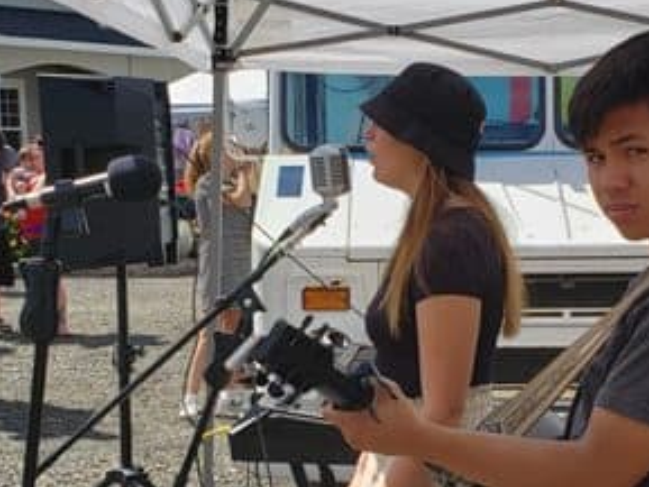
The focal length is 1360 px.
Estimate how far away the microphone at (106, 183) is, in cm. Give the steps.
Edge pixels: (12, 195), (161, 183)
Real span across the line of sight ≈ 28.3 cm
Apparent span = √((161 − 12)² + (195 − 183)²) = 149 px
Distance = focal length × real span ÷ apparent span = 1360 × 28.3 ÷ 149 = 258.3 cm
